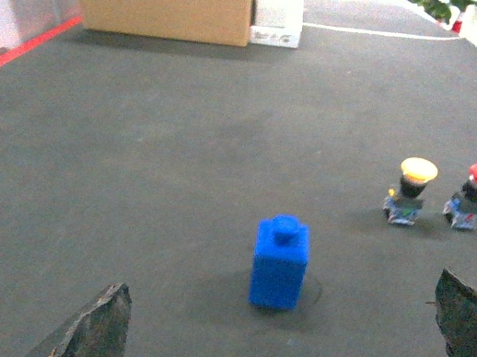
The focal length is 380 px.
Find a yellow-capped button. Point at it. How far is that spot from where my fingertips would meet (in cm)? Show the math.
Where the fingertips would meet: pixel (280, 296), depth ≈ 10.0 cm
Yellow-capped button: pixel (418, 169), depth ≈ 42.6 cm
Ahead = object depth − fingertip depth = 42.6 − 10.0 = 32.6 cm
Right of the fingertips ≈ 18.7 cm
Down from the fingertips ≈ -7.2 cm
Total distance = √(ahead² + right² + down²) = √(32.6² + 18.7² + (-7.2)²) = 38.3 cm
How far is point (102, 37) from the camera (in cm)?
97.8
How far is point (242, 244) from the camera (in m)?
0.424
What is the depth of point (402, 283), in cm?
39.5
